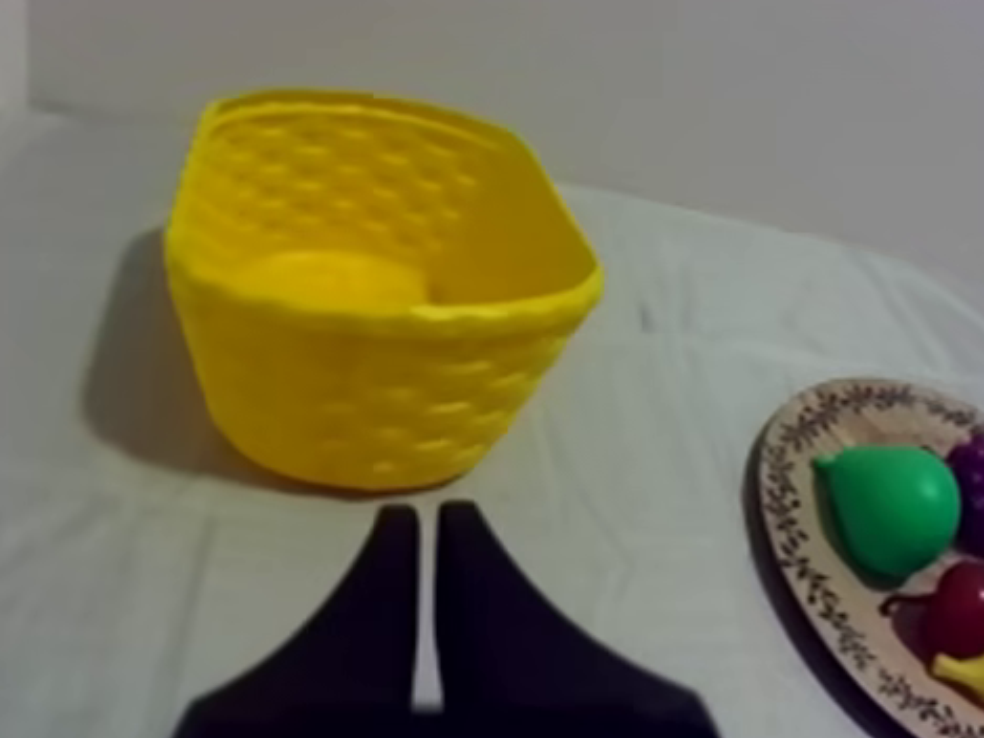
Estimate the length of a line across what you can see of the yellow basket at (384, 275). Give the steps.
Real size: about 17.0 cm
Opposite edges: (166, 243), (563, 342)
Apparent size = sqrt((563 - 166)^2 + (342 - 243)^2) = 409 px
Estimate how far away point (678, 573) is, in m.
0.37
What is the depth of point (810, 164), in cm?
68.2
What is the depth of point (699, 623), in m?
0.35
